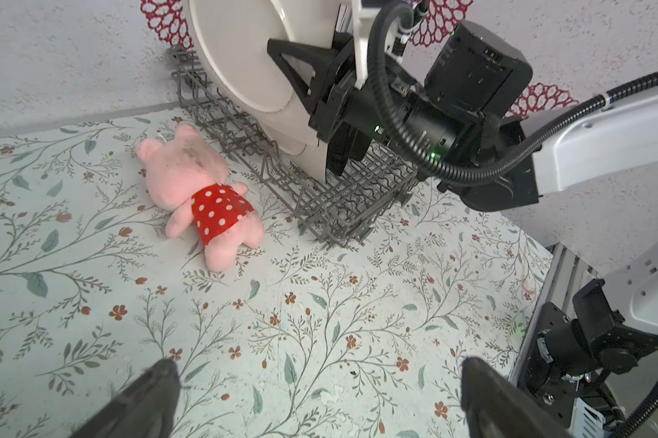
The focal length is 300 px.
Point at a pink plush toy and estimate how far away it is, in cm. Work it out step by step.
Location: (185, 166)
Opposite edges: (174, 136), (231, 266)
Apparent size = √((231 − 174)² + (266 − 136)²) = 142 px
Actual size ≈ 18.5 cm
Distance = focal length × actual size / apparent size = 300 × 18.5 / 142 = 39.1 cm
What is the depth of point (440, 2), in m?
0.692
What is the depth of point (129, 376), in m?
0.298
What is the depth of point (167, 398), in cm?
8.7
